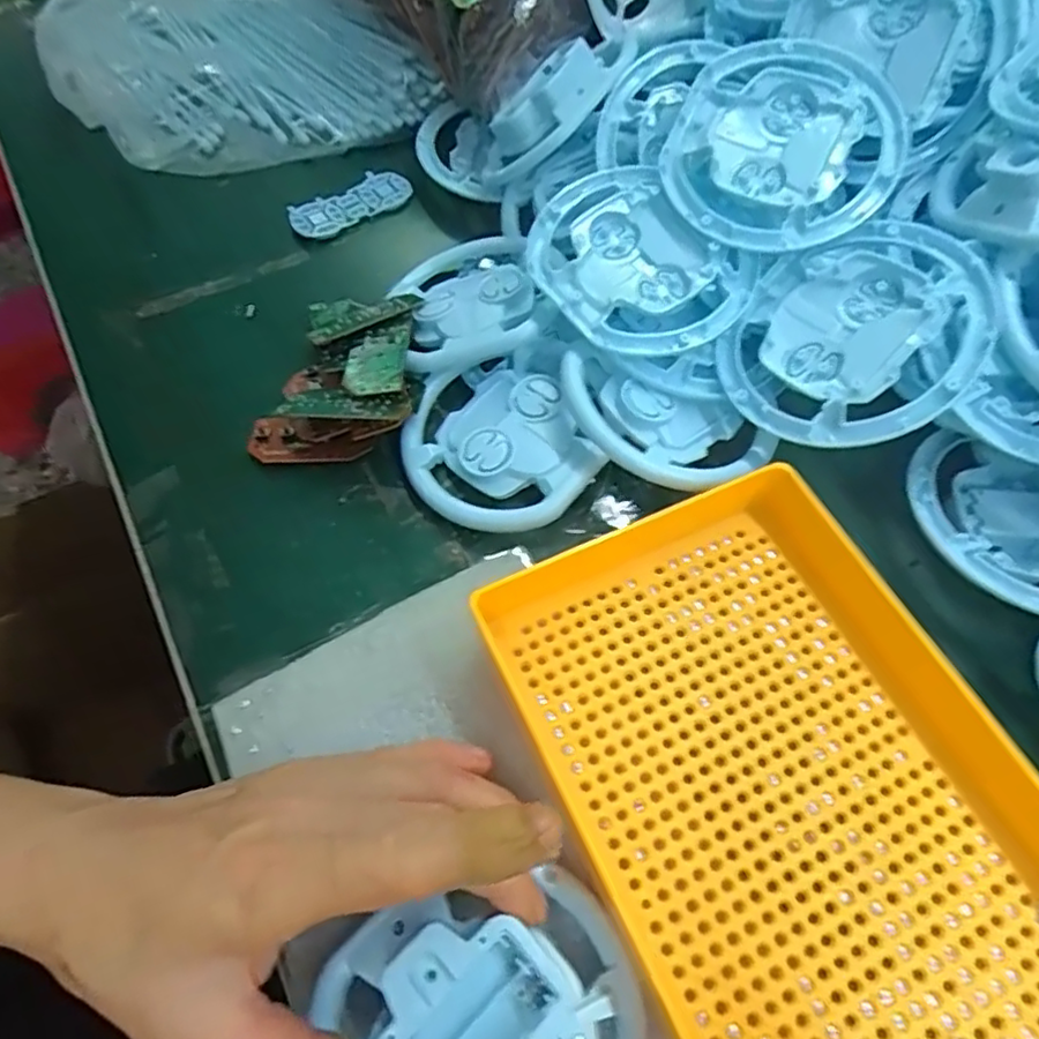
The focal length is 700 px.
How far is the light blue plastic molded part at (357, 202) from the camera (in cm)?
42.6
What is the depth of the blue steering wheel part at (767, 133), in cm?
32.9
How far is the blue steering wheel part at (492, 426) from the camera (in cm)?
33.3
